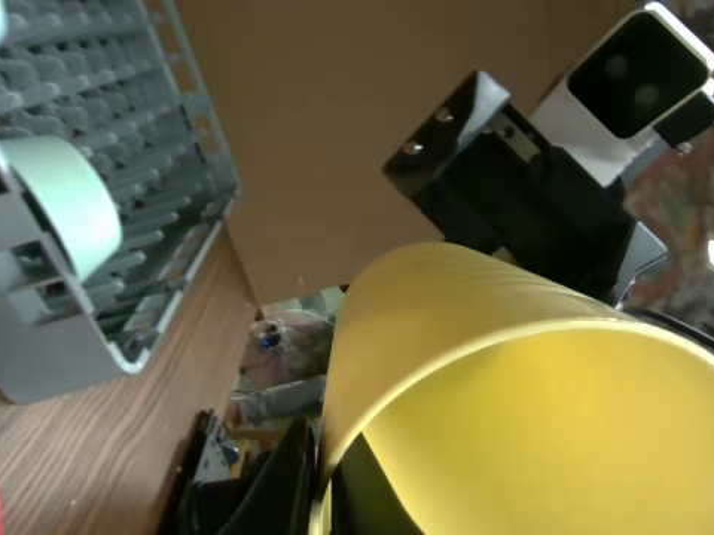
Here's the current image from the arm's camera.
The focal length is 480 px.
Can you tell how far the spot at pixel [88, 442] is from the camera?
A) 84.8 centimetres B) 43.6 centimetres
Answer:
B
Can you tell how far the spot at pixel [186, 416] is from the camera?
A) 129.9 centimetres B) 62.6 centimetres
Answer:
B
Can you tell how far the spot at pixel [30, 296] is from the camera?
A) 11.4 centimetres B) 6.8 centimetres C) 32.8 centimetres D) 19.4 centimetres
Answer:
C
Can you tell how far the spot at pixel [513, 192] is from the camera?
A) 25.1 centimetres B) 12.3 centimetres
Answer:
A
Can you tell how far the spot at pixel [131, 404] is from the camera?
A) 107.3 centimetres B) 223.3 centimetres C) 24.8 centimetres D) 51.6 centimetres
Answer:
D
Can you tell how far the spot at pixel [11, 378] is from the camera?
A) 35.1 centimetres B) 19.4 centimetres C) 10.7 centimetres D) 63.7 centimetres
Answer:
A
